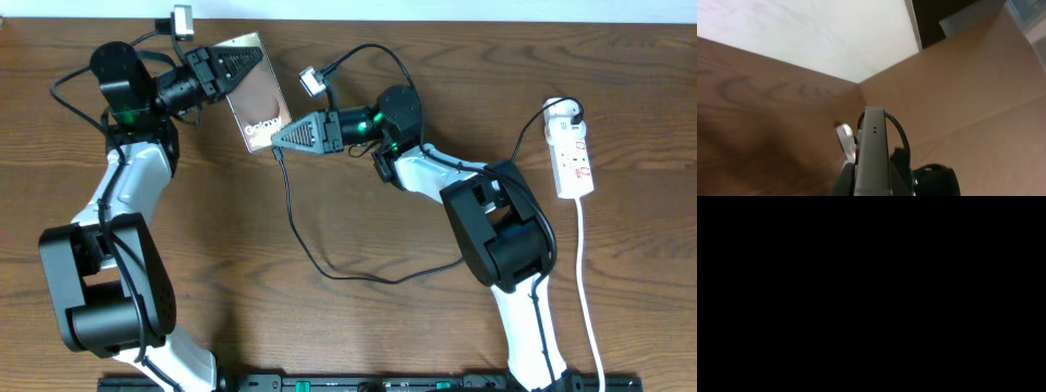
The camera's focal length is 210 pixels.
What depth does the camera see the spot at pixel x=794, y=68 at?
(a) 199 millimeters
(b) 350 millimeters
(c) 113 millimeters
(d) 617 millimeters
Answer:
d
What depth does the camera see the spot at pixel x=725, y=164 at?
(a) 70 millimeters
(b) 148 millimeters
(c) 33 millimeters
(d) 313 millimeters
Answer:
d
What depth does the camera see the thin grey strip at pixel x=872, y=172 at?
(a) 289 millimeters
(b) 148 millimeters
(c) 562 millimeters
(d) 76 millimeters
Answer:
d
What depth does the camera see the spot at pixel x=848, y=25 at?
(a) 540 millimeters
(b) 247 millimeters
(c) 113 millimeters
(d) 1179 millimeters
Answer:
a
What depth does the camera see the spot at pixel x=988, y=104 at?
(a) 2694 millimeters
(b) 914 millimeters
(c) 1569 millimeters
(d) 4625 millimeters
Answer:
b
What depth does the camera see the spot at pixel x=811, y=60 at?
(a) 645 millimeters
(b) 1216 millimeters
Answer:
a
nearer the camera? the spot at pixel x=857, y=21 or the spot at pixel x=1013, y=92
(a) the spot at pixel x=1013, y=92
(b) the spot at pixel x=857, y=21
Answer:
b
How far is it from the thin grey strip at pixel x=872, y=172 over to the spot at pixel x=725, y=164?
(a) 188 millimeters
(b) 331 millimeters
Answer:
b
